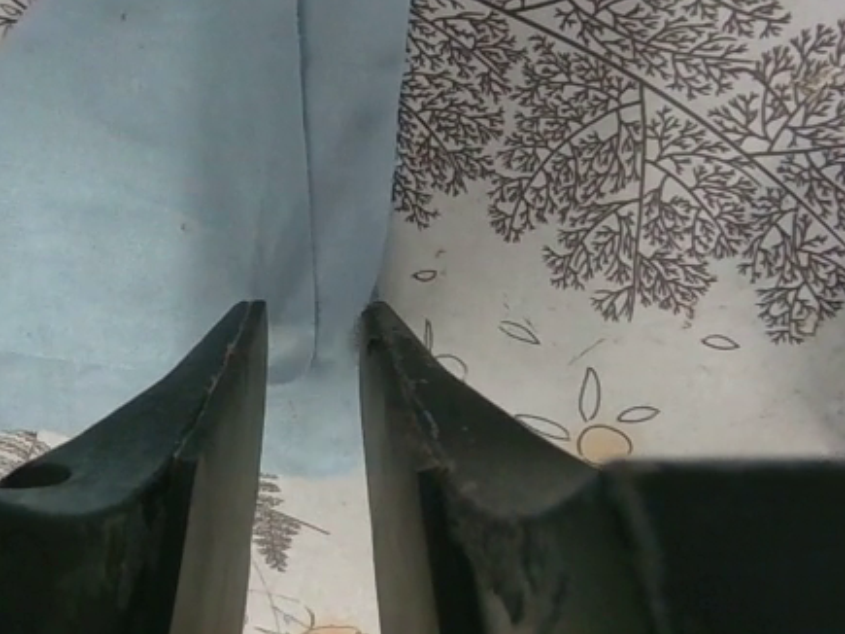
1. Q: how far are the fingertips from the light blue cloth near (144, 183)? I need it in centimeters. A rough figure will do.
4
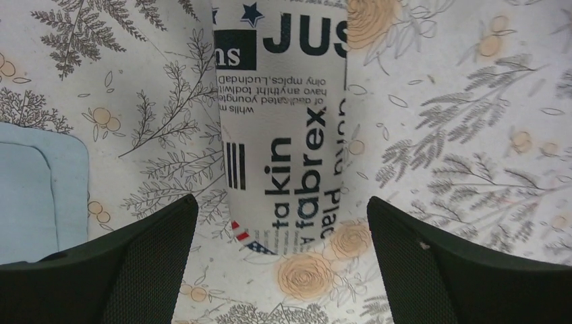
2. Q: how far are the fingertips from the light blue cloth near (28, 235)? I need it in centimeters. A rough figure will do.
18
